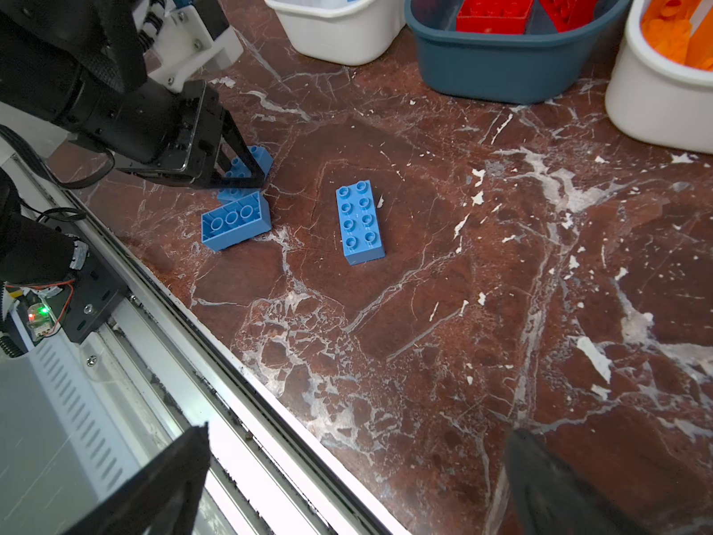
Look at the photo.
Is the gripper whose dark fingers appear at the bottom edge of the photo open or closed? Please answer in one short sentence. The gripper at the bottom edge is open.
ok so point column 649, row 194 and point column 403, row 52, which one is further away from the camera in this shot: point column 403, row 52
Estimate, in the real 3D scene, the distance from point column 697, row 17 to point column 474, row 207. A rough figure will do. roughly 24cm
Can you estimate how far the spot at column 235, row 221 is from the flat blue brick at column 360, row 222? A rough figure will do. roughly 12cm
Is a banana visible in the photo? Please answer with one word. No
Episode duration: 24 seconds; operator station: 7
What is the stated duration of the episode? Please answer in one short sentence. The stated duration of the episode is 24 seconds.
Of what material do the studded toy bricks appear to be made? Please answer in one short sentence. The studded toy bricks appear to be made of plastic.
